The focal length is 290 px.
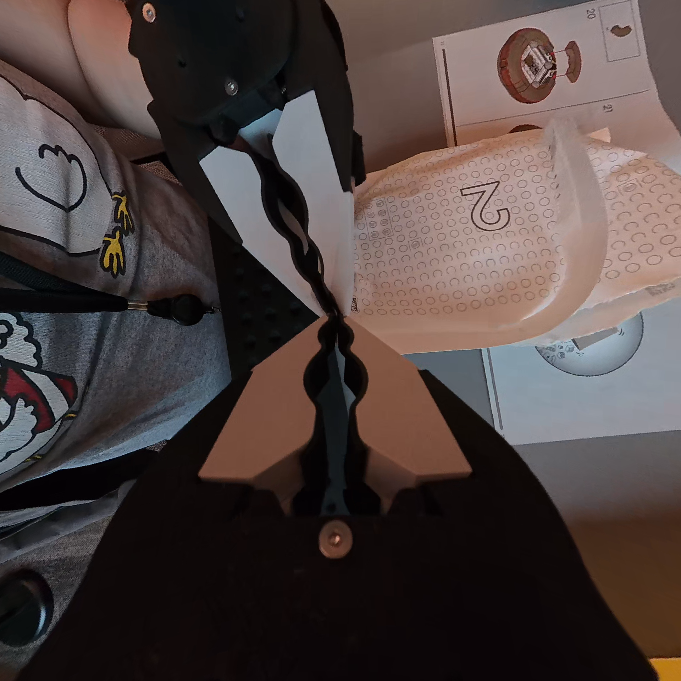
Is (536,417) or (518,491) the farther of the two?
(536,417)

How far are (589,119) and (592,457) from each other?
296 mm

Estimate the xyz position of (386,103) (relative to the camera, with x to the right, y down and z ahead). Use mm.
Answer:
(45, -234, 282)

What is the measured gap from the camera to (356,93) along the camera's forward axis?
0.286m

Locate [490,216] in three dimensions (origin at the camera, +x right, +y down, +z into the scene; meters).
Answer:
(0.103, -0.086, 0.197)

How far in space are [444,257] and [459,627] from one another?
0.624 feet

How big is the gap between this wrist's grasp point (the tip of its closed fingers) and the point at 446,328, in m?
0.070

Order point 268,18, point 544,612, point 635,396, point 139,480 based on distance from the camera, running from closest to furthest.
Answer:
point 544,612 → point 139,480 → point 268,18 → point 635,396

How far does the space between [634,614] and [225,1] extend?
462 millimetres

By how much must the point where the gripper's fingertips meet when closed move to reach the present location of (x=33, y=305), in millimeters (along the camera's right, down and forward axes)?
(-206, -10, 40)

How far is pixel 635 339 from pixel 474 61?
29.4cm

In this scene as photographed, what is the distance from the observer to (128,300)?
9.71 inches

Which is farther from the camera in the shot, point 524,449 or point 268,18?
point 524,449

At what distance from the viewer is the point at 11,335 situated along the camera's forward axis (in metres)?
0.194

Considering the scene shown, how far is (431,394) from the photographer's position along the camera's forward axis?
0.086 meters

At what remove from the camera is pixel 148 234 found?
0.268m

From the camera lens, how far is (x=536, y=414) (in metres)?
0.246

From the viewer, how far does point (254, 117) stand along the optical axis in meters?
0.136

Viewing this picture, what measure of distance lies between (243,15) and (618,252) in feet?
0.713

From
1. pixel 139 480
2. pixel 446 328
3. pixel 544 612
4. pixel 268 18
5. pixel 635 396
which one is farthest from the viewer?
pixel 635 396

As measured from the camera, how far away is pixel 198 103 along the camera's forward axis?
12.4cm

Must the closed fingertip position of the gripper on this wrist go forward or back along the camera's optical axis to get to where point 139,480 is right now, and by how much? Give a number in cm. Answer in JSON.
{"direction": "back", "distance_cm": 8.9}

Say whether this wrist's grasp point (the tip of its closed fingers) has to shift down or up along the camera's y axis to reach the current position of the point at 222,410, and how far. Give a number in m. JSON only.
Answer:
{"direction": "down", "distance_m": 0.033}

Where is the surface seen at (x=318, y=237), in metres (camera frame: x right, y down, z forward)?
(-0.010, -0.050, 0.137)

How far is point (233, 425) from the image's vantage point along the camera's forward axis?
0.251 feet

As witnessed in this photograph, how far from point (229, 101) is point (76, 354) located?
0.742 feet
